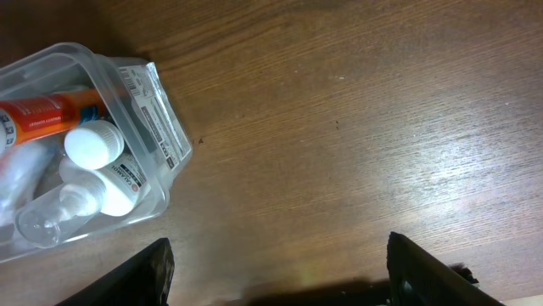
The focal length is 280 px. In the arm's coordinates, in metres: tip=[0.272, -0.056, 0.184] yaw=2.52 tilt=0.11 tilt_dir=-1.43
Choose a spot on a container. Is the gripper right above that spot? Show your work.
Container: pixel (64, 67)
Where the gripper would land: (285, 121)
Error right in the image: about -0.158 m
Error up in the image: about 0.054 m
Image right, in the arm's axes = (cos(yaw), sin(yaw)) = (cos(2.52), sin(2.52)) = (-0.813, 0.582)
Image up, in the arm's axes = (-sin(yaw), cos(yaw)) = (-0.582, -0.813)
Move = error right * image right + error up * image up = -0.158 * (-0.813, 0.582) + 0.054 * (-0.582, -0.813) = (0.097, -0.136) m
Target = tip + move = (0.272, -0.056) + (0.097, -0.136) = (0.369, -0.192) m
Length of the move = sqrt(0.097^2 + (-0.136)^2) = 0.167 m
Lined up (within 0.02 m)? 0.167 >= 0.02, so no
